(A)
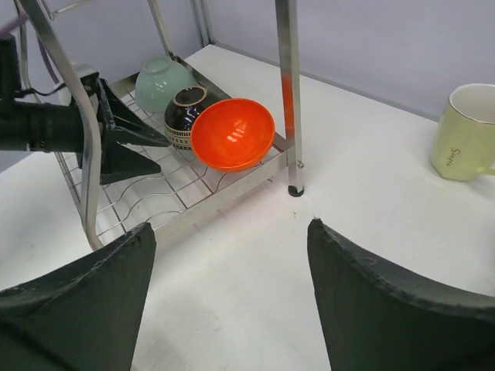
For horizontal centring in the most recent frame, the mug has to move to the left.
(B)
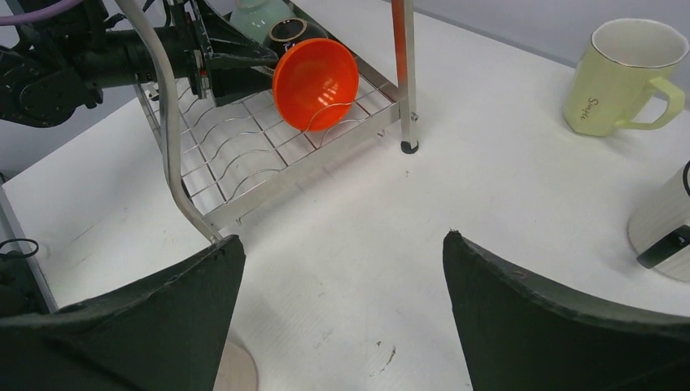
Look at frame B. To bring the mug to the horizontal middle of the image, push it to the left.
